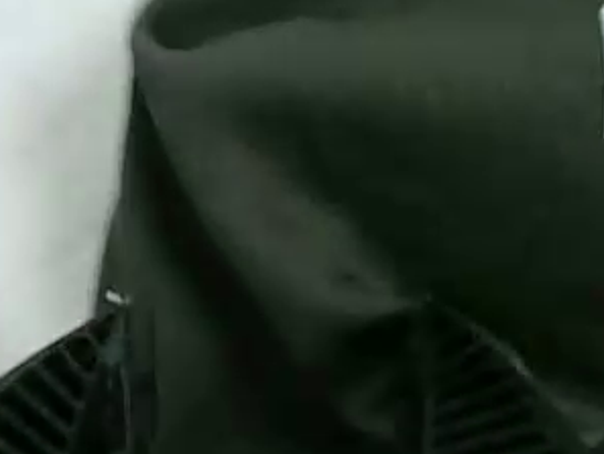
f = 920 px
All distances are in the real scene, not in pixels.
How far is pixel (x=5, y=31) from pixel (x=507, y=373)? Tell me briefly.

Around 141 mm.

How far from the camera would you say pixel (x=49, y=96) is? Tell me briefly.

Estimated at 199 mm.

What's farther from the viewpoint: pixel (x=5, y=31) or pixel (x=121, y=324)? Tell me briefly.

Pixel (x=5, y=31) is deeper.

How far does pixel (x=568, y=442) sit from pixel (x=82, y=422)? Tell me briefly.

About 54 mm.

What's the length of the vector from pixel (x=544, y=422) to pixel (x=49, y=96)? Tell me briefly.

Estimated: 134 mm.

Find the distance between pixel (x=82, y=422) and the camera. Tell me briefly.

The camera is 106 mm from pixel (x=82, y=422).

What's the camera's distance to pixel (x=568, y=442)? Tell me briefly.

102 mm or so.

